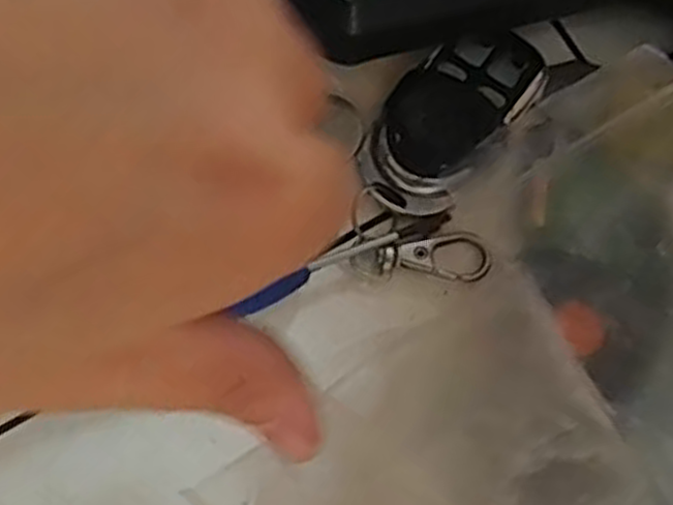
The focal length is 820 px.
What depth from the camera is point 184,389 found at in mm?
124

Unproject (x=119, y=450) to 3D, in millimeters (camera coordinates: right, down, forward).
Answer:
(-51, 47, 192)

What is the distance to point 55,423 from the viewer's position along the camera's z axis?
193 millimetres

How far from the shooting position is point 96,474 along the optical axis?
19.0cm

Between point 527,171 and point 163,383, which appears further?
point 527,171

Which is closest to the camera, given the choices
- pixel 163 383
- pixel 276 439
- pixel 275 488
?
pixel 163 383

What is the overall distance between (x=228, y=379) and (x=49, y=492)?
0.281ft

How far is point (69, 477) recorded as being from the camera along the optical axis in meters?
0.190

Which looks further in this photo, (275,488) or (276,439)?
(275,488)

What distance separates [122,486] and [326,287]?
0.220 feet

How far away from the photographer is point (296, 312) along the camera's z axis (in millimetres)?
201

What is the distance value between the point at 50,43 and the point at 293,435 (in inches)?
3.17

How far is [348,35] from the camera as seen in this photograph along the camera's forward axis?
189mm

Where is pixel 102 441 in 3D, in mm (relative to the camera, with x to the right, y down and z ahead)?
(-55, 45, 192)

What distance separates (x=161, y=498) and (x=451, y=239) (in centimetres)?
9.2

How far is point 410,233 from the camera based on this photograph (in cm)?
20.1

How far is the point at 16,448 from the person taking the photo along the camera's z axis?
0.626 ft

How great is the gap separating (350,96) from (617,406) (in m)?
0.101

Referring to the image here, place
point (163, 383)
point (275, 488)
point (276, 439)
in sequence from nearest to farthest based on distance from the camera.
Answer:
point (163, 383)
point (276, 439)
point (275, 488)

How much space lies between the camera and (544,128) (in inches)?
8.15

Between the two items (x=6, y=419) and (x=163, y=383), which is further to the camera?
(x=6, y=419)

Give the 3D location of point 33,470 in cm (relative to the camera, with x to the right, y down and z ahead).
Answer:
(-7.1, 5.1, 19.0)
